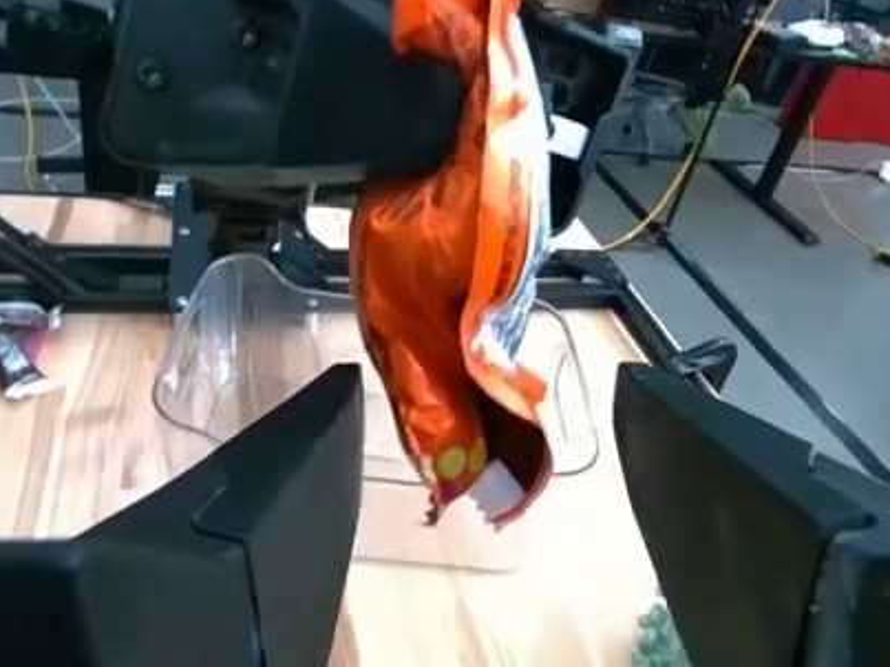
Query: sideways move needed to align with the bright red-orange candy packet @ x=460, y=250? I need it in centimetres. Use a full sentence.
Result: The sideways correction needed to align the end effector with the bright red-orange candy packet @ x=460, y=250 is 0.7 cm left.
